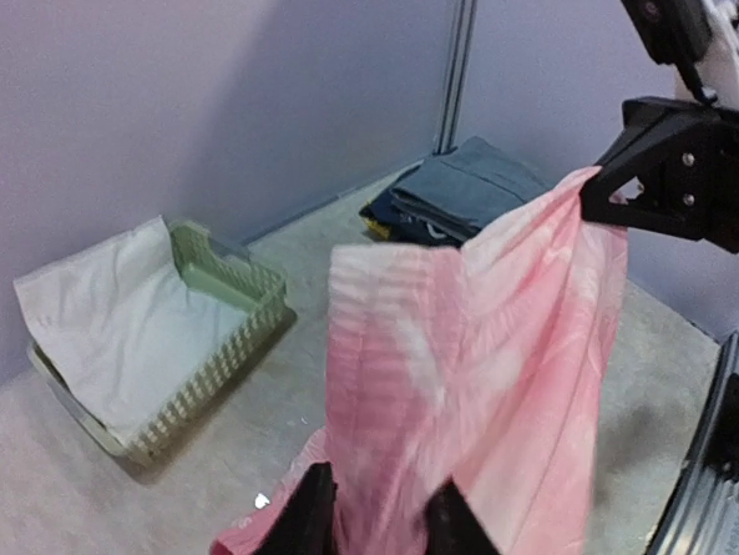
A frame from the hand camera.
camera to point (702, 448) distance pls
[1] 75.5 cm [2] 43.3 cm [3] 24.8 cm [4] 14.2 cm
=> [2] 43.3 cm
camera to point (94, 415) distance pls
[1] 81.2 cm [2] 38.7 cm [3] 8.8 cm [4] 18.5 cm
=> [2] 38.7 cm
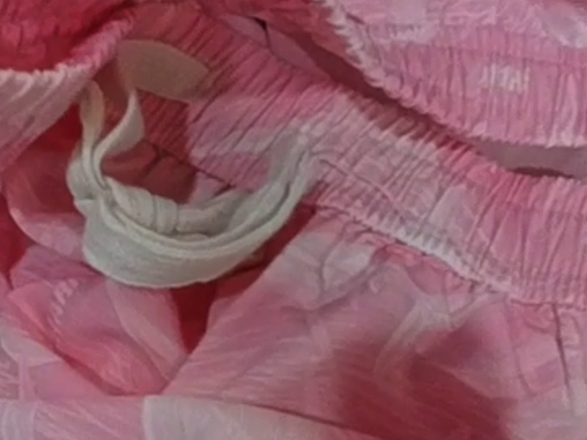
camera to point (121, 224) distance pls
[1] 10.8 cm [2] 3.5 cm [3] 6.2 cm
=> [1] 10.8 cm
camera to point (408, 57) distance pls
[1] 10.2 cm [2] 7.3 cm [3] 14.3 cm
=> [3] 14.3 cm
